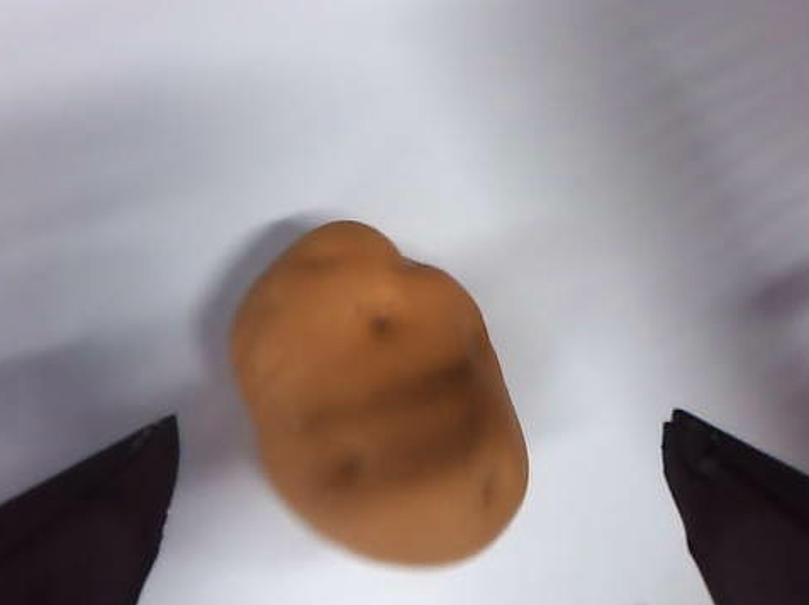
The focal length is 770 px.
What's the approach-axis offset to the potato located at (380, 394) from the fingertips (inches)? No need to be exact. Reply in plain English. The potato located at (380, 394) is 2 inches ahead.
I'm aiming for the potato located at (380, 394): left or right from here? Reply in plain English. My answer: left.
